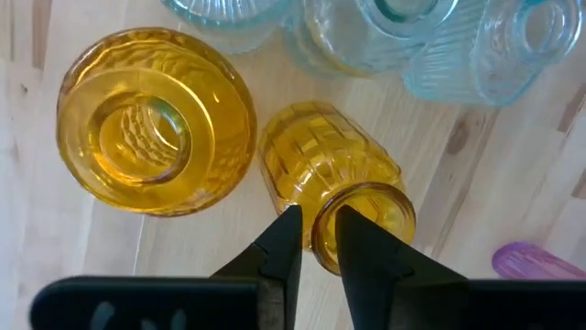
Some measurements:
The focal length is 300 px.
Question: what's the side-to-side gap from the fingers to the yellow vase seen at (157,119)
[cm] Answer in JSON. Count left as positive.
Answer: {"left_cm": 5.4}

